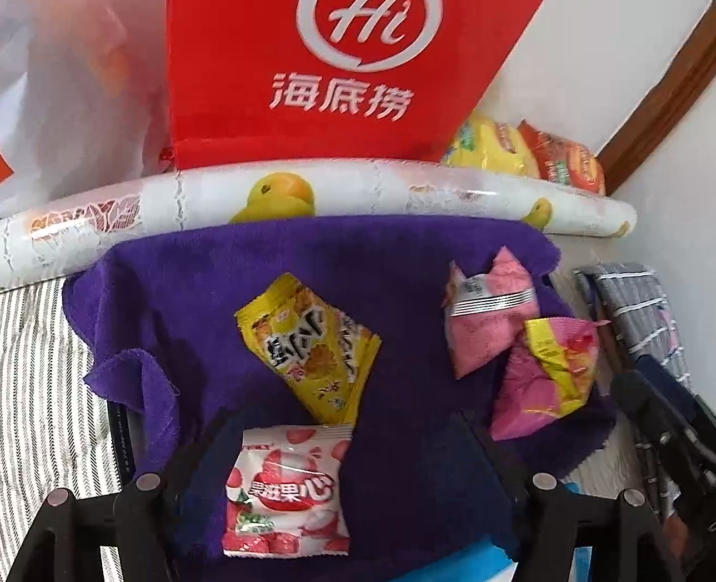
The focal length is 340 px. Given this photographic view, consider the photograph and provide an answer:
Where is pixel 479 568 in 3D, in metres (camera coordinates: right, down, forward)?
(0.059, 0.128, 0.113)

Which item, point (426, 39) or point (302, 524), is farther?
point (426, 39)

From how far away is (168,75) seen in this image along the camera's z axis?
0.149m

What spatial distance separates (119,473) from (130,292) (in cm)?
10.0

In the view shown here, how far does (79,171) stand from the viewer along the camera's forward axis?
152mm

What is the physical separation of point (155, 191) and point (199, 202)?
0.027 meters

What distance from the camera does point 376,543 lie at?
0.488 feet

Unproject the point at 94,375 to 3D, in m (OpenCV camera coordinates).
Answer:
(-0.126, 0.037, 0.124)

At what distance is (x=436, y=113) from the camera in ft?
0.762

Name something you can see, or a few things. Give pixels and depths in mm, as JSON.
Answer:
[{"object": "purple cloth", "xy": [296, 249], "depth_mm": 213}]

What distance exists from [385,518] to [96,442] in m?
0.174

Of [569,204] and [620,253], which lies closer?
[569,204]

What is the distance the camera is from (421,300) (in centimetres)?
24.5

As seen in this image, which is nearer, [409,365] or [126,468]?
[126,468]

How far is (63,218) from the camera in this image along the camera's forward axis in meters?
0.140

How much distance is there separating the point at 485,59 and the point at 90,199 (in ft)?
0.893

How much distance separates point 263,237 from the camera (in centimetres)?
20.1

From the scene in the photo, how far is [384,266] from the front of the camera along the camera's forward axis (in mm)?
244
